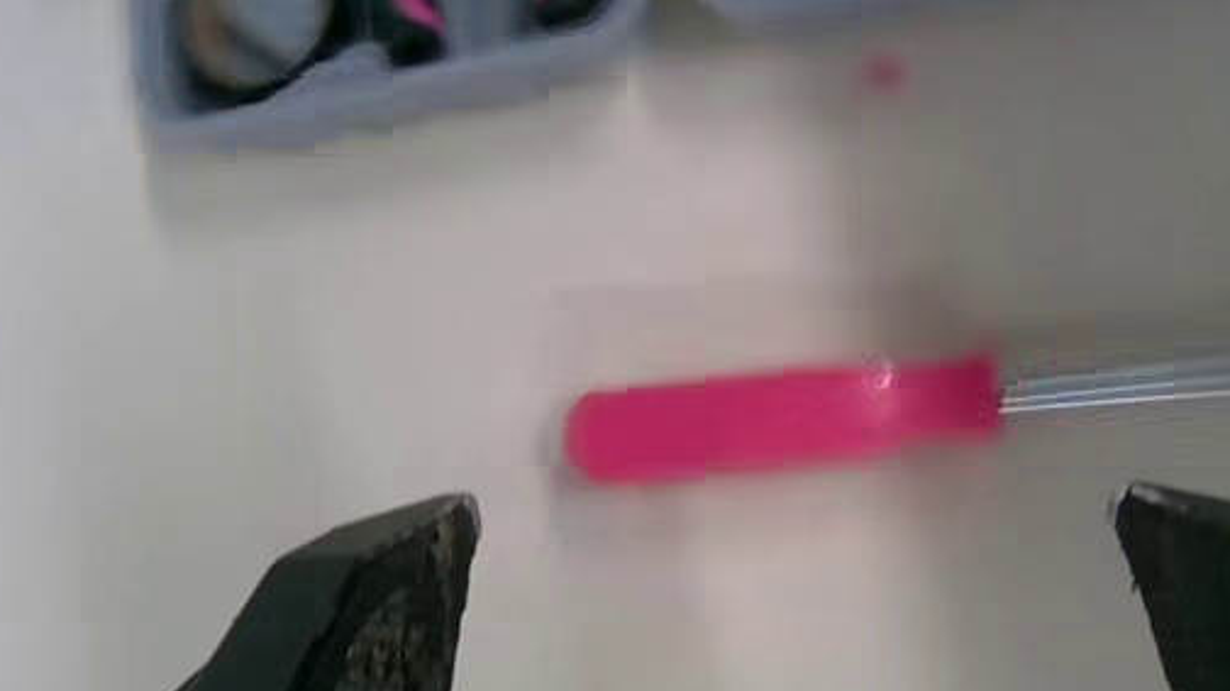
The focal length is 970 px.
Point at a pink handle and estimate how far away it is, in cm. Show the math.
Pixel: (843, 413)
Endpoints: (567, 444), (999, 395)
Apparent size = sqrt((999 - 567)^2 + (444 - 395)^2) = 435 px
Real size ≈ 8.6 cm
Distance from the camera = focal length * real size / apparent size = 970 * 8.6 / 435 = 19.2 cm
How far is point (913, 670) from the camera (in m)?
0.19
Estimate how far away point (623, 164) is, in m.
0.20
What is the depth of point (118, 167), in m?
0.22
